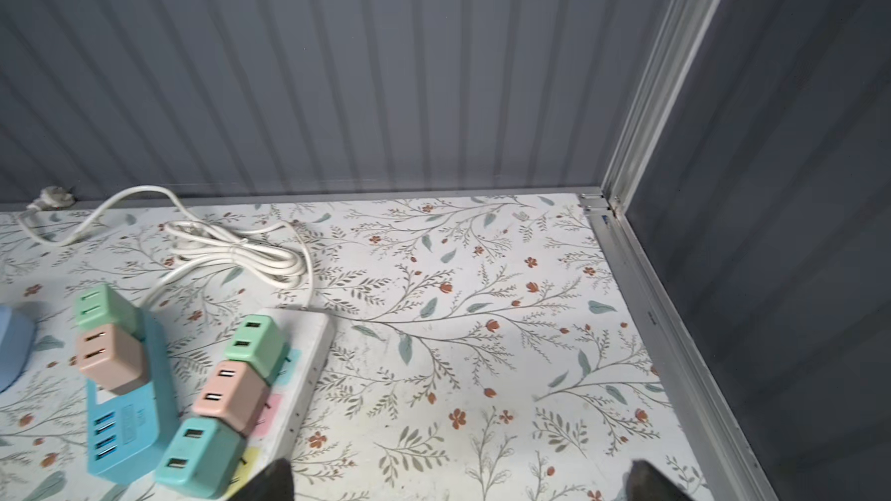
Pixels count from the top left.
Where does the white power strip seen at 309,362 sit, left or right, with respect to the gripper? Reply in plain English. To bring the tool in line with the white power strip seen at 309,362, nudge it left.
Along the gripper's pointing direction, would the white power strip seen at 309,362 lie beyond a 0.3 m advance? no
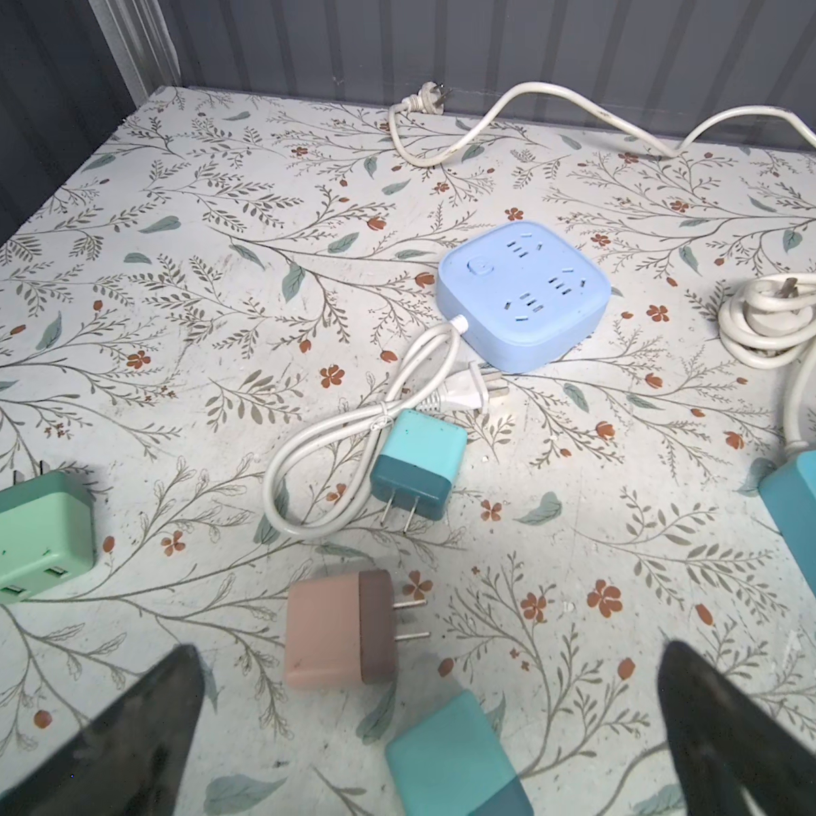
Where does the teal plug seen at 454,755 sit, left or right, with respect to the gripper? Reply in plain English. To bring the tool in line with the teal plug seen at 454,755, nudge it right.
Along the gripper's pointing direction, would the square blue socket block seen at 524,293 lie beyond a 0.4 m advance? no
